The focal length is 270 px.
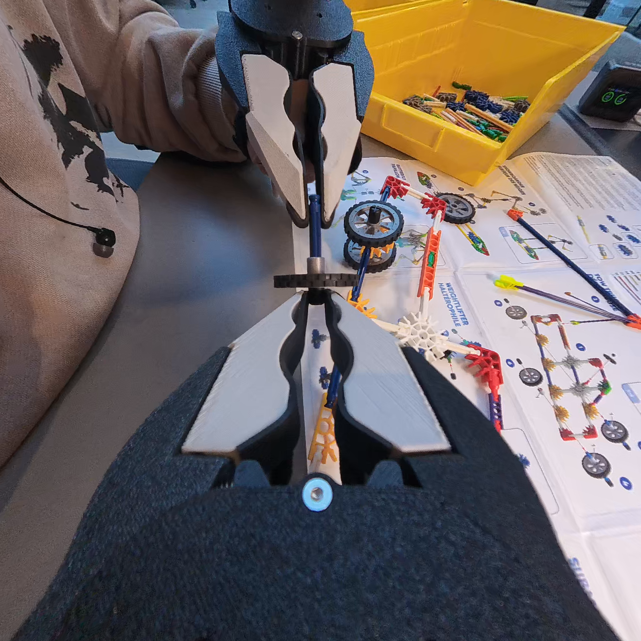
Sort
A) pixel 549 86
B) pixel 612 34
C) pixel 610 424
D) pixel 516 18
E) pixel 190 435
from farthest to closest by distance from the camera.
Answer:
pixel 516 18
pixel 612 34
pixel 549 86
pixel 610 424
pixel 190 435

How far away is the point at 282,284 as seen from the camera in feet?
0.431

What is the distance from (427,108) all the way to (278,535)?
0.527 metres

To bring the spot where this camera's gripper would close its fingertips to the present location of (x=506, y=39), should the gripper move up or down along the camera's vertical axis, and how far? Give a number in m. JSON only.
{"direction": "up", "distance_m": 0.408}

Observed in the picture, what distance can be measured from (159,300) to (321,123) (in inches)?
6.77

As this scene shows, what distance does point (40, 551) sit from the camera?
133 mm

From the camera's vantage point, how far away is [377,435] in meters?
0.066

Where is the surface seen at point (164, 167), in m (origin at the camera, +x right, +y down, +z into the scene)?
(-0.179, -0.176, 0.309)

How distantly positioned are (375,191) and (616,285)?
0.243 m

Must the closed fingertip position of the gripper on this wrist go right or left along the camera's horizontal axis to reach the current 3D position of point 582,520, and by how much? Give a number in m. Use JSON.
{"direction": "right", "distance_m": 0.146}

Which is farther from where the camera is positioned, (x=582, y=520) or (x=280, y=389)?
(x=582, y=520)

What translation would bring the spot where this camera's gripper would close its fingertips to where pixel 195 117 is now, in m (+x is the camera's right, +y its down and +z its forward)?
(-0.124, -0.187, 0.113)

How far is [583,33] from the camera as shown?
35.7cm

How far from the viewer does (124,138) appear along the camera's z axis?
1.024 ft

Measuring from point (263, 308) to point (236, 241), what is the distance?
82 mm

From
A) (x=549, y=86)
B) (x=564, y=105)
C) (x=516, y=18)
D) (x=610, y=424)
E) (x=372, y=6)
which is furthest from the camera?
(x=372, y=6)

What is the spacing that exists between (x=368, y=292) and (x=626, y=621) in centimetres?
22.2

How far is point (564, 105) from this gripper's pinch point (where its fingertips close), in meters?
0.621

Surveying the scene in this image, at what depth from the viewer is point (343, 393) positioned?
78 mm

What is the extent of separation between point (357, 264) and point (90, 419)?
0.700 ft

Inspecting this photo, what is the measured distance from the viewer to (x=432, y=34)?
386 mm

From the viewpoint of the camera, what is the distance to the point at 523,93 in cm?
42.6

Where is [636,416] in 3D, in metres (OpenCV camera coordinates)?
(0.213, 0.065, 0.181)

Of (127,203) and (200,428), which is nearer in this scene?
(200,428)

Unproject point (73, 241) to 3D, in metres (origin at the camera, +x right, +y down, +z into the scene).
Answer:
(-0.175, -0.056, 0.190)

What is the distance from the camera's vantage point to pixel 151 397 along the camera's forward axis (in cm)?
17.5

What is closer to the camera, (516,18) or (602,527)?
(602,527)
